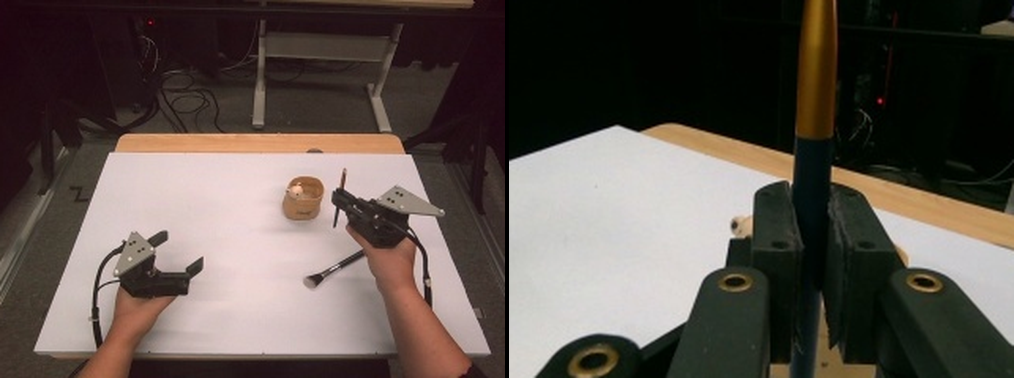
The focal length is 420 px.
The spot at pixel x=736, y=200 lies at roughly 42.8 centimetres from the camera.
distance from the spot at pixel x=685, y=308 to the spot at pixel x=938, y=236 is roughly 22.0 centimetres
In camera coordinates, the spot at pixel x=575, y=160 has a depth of 53.9 centimetres.
